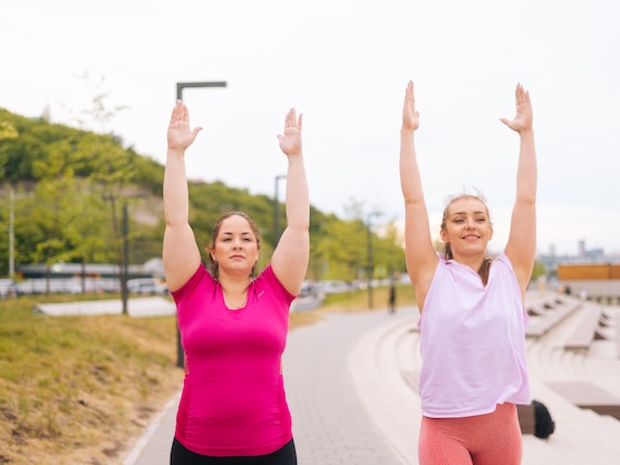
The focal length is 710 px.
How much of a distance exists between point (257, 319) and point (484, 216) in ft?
3.72

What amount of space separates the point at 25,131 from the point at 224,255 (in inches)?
2918

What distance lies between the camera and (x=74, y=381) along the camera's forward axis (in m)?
9.02

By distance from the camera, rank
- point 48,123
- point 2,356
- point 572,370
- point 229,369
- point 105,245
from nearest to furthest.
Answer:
1. point 229,369
2. point 2,356
3. point 572,370
4. point 105,245
5. point 48,123

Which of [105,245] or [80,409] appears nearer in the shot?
[80,409]

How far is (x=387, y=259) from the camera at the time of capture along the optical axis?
5382 centimetres

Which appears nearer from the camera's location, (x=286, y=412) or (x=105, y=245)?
(x=286, y=412)

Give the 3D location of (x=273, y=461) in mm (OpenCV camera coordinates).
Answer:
(-145, 917, 2839)

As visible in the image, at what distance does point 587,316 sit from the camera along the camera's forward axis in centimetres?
3072

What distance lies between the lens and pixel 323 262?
66550 millimetres

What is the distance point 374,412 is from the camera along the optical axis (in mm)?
9269

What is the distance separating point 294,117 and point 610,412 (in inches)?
313

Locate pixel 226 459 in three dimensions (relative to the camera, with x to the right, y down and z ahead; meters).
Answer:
(-0.33, 0.90, 2.81)

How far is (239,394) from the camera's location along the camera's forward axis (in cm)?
282

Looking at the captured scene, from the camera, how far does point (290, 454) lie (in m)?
2.91

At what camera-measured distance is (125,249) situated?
63.0 ft

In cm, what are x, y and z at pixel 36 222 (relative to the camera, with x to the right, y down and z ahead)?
(-964, -35, 2508)

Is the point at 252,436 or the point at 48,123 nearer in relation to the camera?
the point at 252,436

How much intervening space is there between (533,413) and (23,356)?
20.3ft

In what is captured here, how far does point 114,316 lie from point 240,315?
14.5m

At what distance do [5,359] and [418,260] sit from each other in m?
7.10

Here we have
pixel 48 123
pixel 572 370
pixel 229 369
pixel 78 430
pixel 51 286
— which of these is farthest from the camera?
pixel 48 123

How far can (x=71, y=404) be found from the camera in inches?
313
